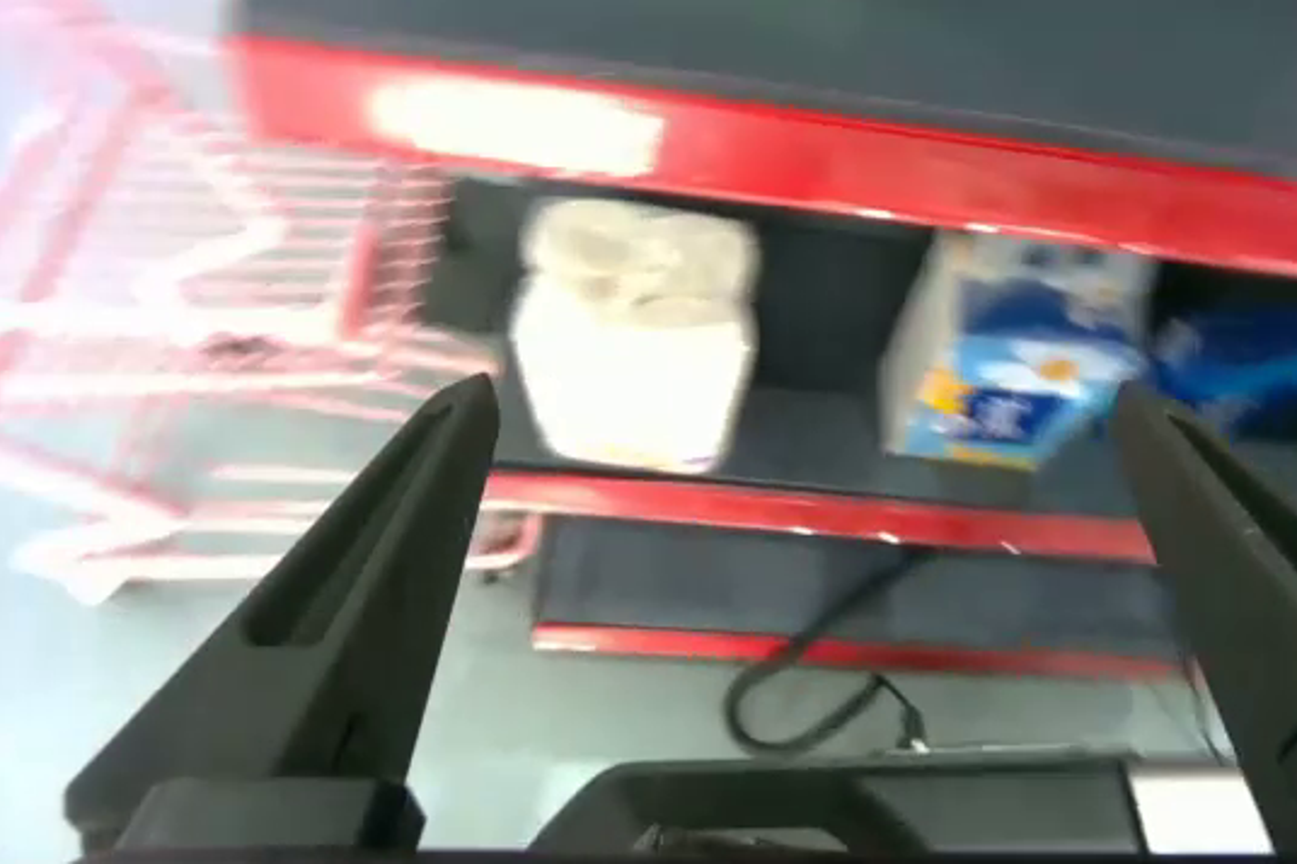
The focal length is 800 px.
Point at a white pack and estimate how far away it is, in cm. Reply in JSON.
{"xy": [635, 332], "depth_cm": 57.2}
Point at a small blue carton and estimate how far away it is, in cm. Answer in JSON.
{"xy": [1012, 344], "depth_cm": 55.2}
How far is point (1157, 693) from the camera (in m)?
1.197
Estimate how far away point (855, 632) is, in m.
1.111
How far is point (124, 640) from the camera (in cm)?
110.6
